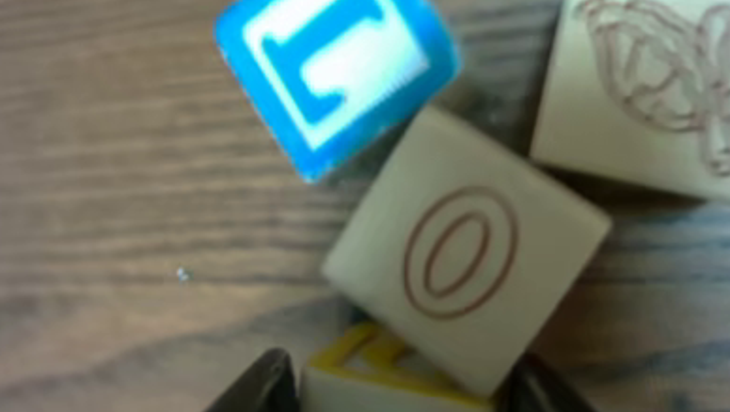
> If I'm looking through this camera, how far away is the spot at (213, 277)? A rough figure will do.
Depth: 13 cm.
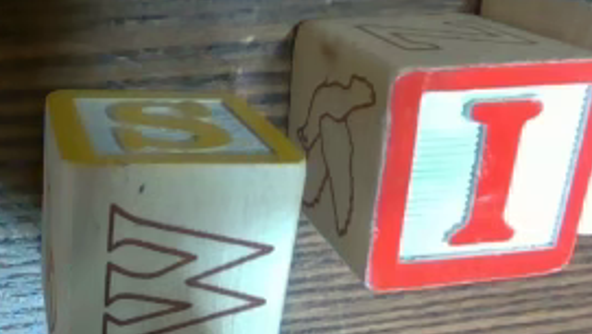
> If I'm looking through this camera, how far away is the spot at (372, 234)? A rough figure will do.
Depth: 9 cm.
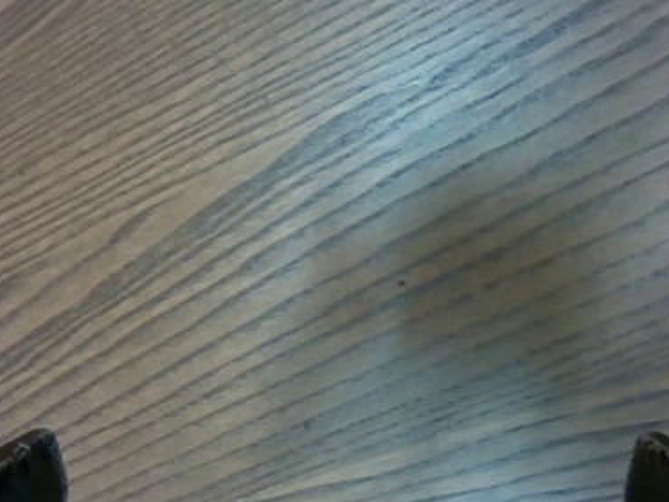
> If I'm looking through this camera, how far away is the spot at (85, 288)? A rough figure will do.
Depth: 24 cm.
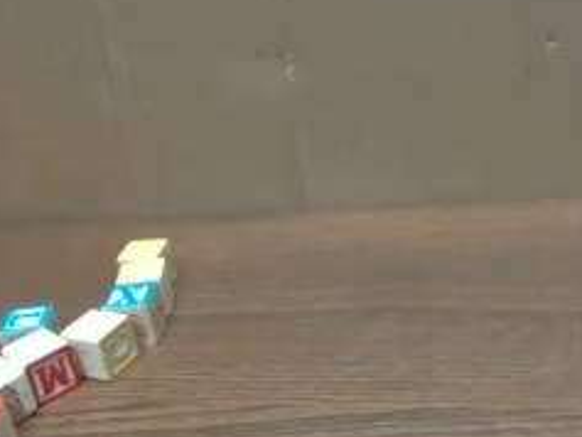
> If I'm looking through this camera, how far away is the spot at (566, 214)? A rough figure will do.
Depth: 58 cm.
